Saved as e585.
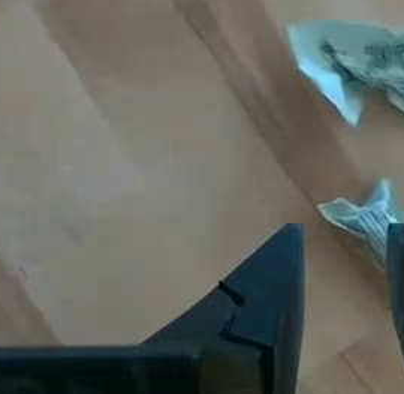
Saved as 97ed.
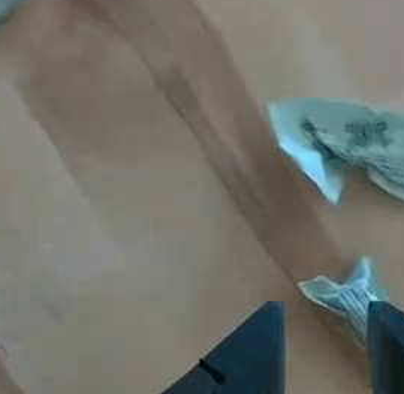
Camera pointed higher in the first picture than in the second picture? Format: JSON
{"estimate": "no"}
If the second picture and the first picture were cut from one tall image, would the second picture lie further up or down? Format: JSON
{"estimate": "up"}
